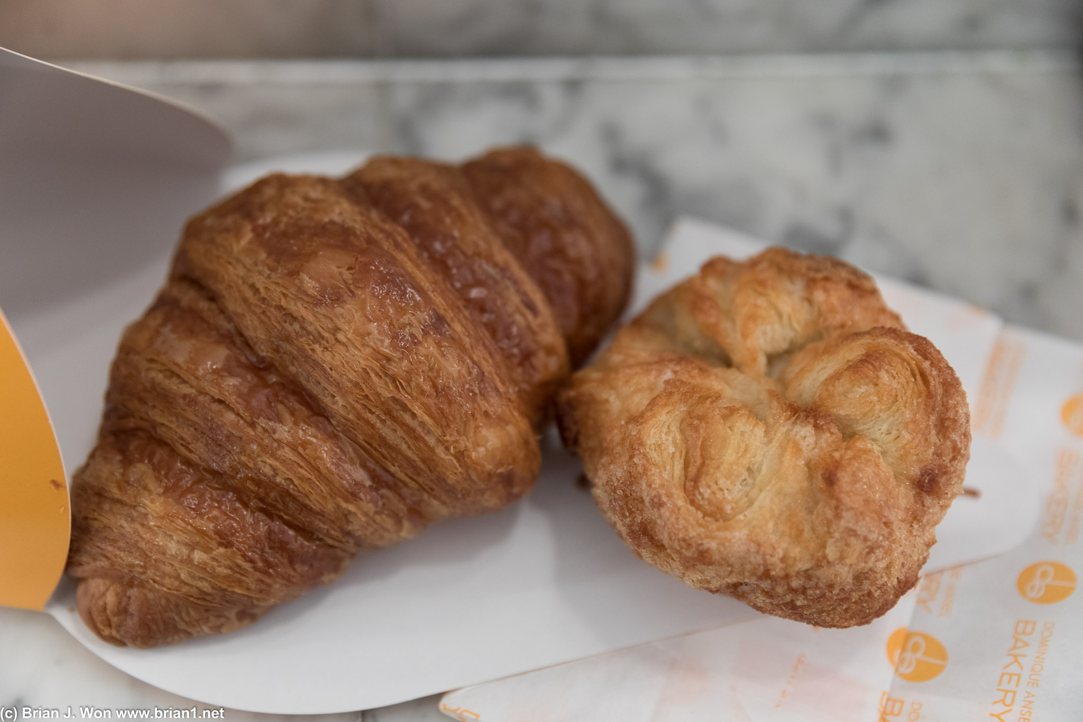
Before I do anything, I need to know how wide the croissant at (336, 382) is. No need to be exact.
I'd say 0.08 meters.
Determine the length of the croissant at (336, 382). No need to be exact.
0.14 meters or so.
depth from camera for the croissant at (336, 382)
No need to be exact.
The camera is 0.23 meters from the croissant at (336, 382).
